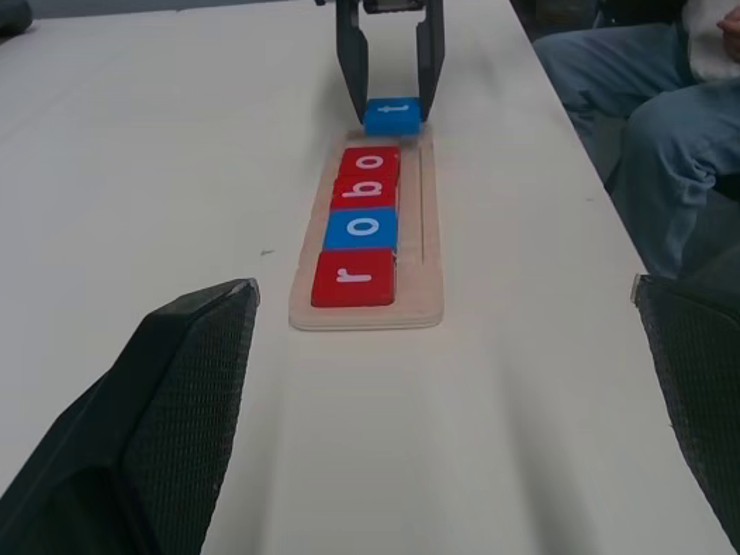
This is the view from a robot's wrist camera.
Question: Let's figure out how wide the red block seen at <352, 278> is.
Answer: My estimate is 3.3 cm.

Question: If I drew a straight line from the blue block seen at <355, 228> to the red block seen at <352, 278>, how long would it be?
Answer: I'd say 3.5 cm.

